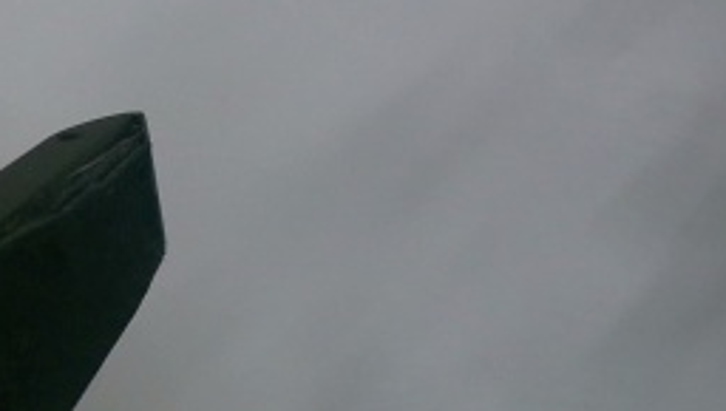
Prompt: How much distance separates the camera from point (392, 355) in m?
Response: 0.215

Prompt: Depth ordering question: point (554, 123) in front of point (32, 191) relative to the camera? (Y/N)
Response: N

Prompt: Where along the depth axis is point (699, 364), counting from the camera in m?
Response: 0.214

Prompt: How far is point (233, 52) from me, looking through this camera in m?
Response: 0.259

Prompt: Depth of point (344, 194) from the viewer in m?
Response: 0.237

